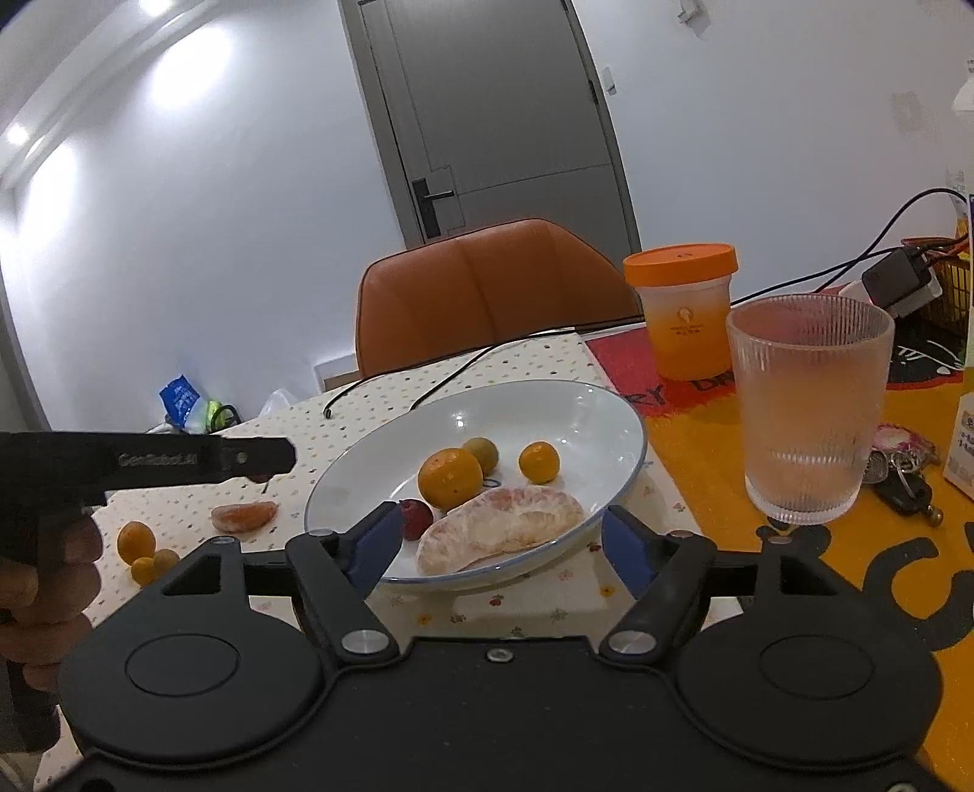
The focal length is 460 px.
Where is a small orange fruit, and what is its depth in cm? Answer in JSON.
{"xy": [539, 463], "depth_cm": 27.0}
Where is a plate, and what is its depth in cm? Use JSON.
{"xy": [596, 432], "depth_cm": 28.4}
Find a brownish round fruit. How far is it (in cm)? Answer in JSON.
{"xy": [143, 570], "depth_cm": 26.2}
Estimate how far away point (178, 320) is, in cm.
169.4
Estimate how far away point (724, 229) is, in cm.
100.9
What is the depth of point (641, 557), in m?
0.096
